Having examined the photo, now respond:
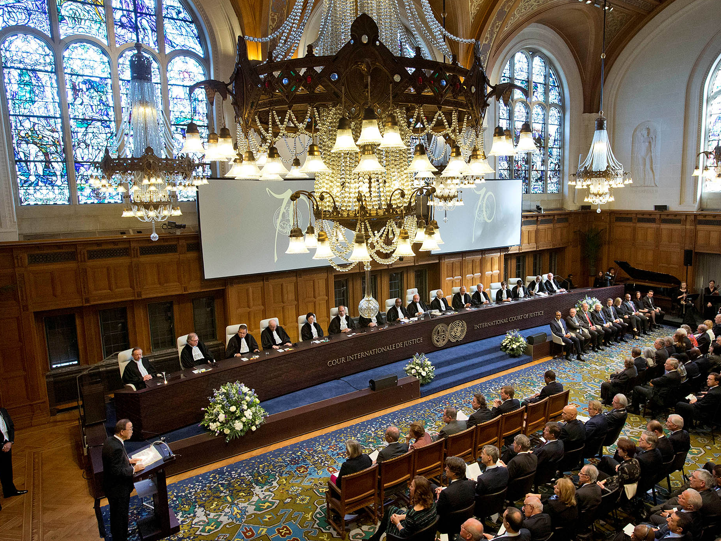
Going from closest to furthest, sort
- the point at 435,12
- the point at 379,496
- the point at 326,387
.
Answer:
1. the point at 379,496
2. the point at 326,387
3. the point at 435,12

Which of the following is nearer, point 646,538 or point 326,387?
point 646,538

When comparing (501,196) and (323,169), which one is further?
(501,196)

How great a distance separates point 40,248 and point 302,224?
5161 millimetres

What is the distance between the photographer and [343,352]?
354 inches

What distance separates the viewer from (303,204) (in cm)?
1138

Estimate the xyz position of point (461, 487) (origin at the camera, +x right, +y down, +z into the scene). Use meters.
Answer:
(0.99, 2.14, 4.76)

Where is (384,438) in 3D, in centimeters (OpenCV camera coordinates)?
(37, 257, 741)

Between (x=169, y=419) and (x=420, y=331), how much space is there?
5100mm

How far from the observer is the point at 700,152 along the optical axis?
45.8ft

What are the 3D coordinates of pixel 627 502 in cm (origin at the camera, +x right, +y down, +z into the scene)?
(304, 264, 551)

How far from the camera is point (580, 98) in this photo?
1653cm

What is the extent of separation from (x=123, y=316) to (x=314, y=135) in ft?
24.9

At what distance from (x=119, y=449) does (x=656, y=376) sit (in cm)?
866

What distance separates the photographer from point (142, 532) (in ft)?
17.5

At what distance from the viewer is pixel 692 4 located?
13835 millimetres

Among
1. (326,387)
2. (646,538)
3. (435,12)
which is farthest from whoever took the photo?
(435,12)

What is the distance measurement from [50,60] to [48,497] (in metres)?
7.57

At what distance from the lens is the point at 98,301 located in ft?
30.3

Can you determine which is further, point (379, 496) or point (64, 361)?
point (64, 361)

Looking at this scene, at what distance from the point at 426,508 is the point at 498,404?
277cm

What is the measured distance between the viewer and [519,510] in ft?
13.9

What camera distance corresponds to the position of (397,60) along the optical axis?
350cm
